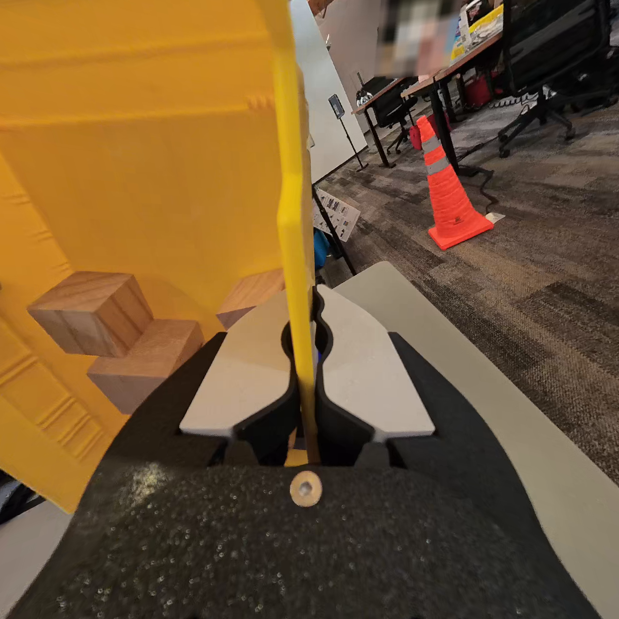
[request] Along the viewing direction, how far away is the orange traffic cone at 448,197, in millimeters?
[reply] Approximately 1489 millimeters.
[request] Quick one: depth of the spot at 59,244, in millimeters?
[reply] Approximately 175 millimeters.
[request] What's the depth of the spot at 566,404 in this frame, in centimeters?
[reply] Approximately 75.5 centimeters.
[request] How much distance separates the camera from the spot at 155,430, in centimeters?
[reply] Approximately 6.3 centimeters.
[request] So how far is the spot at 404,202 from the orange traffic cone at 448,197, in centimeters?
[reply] Approximately 110.2 centimeters.
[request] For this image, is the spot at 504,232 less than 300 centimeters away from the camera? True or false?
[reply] True.
